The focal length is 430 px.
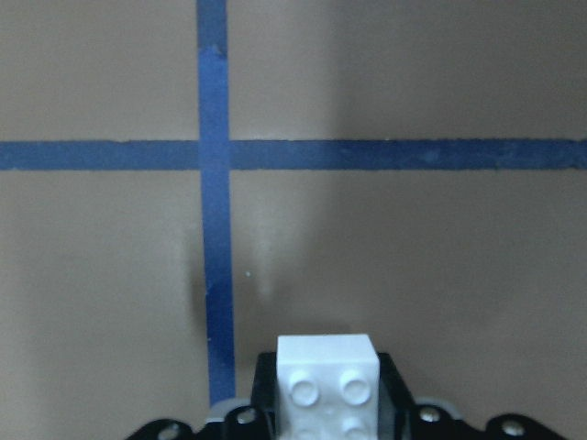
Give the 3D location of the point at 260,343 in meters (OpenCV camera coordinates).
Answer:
(-0.013, 0.046, 0.162)

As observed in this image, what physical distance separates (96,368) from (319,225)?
0.104m

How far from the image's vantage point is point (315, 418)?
13.5 centimetres

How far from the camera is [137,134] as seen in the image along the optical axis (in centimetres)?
15.1

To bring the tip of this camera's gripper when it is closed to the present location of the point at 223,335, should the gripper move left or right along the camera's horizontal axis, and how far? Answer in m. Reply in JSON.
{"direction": "left", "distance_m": 0.040}

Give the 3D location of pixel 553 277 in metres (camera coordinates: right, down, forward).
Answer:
(0.094, 0.020, 0.154)

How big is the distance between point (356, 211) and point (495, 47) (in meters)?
0.072

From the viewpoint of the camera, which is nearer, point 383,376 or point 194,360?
point 383,376

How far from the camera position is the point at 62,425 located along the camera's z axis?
17.1 centimetres

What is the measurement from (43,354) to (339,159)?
0.450 ft

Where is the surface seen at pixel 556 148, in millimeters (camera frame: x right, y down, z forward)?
(90, -25, 147)

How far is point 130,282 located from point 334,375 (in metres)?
0.083

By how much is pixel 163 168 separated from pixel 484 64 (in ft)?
0.383

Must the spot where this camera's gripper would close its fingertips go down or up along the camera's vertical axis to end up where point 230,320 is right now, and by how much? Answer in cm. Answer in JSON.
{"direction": "up", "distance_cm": 2.0}

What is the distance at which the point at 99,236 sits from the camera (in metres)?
0.158

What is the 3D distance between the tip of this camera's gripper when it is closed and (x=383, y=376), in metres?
0.029

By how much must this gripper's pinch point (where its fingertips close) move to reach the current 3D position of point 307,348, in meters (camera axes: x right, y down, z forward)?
(-0.009, -0.015, -0.020)

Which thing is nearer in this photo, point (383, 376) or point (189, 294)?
point (383, 376)

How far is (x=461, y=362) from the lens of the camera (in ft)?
0.527

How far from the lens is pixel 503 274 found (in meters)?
0.154

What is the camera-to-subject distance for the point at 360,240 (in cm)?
15.4

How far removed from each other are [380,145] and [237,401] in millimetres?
110

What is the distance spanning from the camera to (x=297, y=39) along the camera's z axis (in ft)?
0.474

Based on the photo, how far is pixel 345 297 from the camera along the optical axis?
158 millimetres
